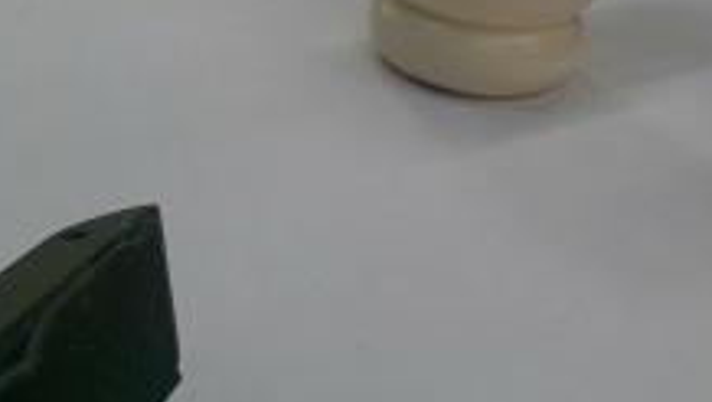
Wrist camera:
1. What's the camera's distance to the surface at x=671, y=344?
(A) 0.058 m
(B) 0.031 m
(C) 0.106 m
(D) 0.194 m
(D)
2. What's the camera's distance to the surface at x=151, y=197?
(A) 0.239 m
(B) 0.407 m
(A)
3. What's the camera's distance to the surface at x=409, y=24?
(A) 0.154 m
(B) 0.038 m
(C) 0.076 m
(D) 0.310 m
(D)
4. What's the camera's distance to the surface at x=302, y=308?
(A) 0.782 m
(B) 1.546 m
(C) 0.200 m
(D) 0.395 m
(C)
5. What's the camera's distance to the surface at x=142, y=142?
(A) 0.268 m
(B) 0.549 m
(A)
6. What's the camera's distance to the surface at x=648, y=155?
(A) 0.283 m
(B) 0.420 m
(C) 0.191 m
(A)
